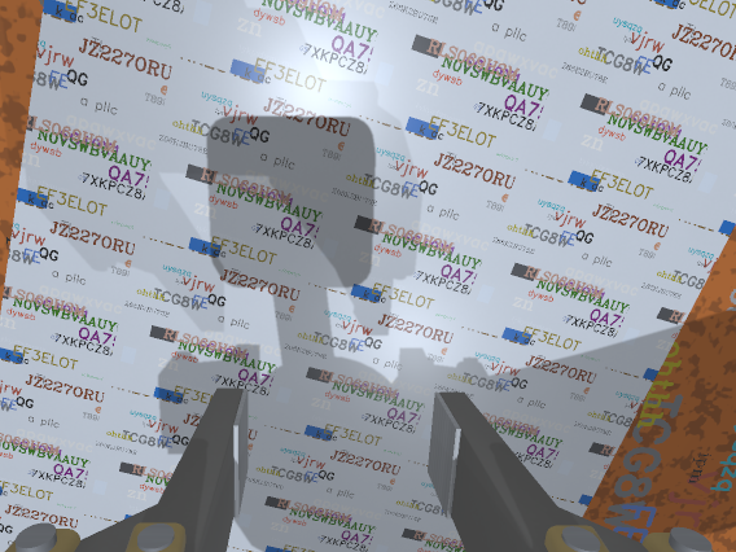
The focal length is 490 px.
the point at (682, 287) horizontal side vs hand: right
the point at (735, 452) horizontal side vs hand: right
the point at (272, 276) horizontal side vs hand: left
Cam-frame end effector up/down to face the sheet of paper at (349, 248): up
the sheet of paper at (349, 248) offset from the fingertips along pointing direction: 4.3 cm
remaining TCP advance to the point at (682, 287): 4.3 cm
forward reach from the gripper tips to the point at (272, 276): 4.3 cm
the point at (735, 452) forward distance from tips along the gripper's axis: 4.6 cm
